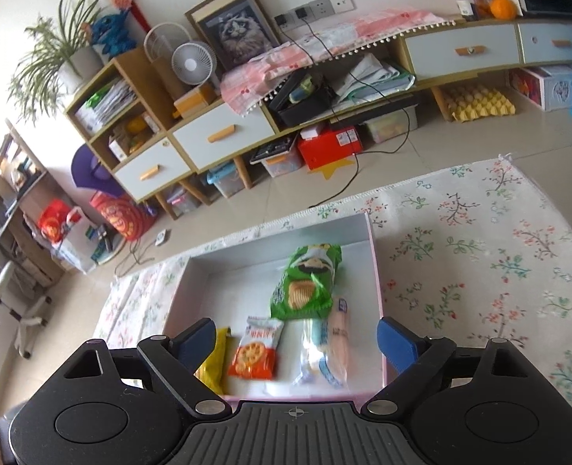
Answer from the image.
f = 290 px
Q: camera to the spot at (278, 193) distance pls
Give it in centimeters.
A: 113.7 cm
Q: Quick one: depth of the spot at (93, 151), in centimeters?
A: 110.1 cm
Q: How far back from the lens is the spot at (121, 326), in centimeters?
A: 44.7 cm
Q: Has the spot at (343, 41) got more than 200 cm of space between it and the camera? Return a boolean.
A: false
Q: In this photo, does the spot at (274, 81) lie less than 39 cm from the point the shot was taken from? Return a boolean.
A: false
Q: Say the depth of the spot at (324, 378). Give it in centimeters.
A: 22.3 cm
